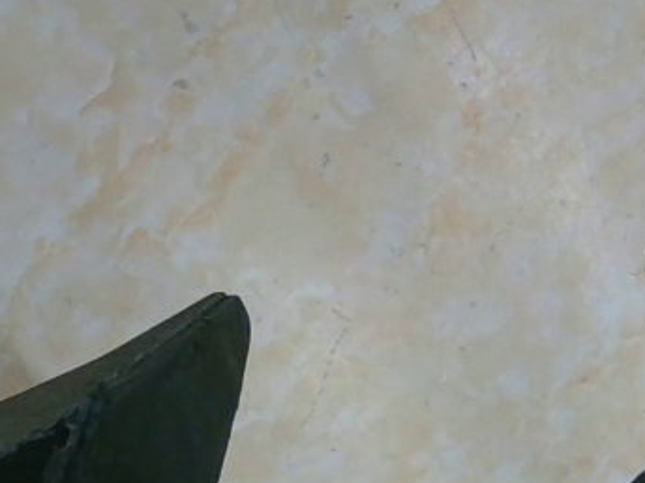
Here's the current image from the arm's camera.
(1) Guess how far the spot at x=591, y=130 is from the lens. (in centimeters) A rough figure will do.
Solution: 38cm.
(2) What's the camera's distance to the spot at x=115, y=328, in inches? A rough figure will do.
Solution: 14in.
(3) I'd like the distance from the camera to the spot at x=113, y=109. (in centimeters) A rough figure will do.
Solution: 36cm.
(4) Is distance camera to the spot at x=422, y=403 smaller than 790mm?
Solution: Yep.
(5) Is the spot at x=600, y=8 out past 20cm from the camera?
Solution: Yep.
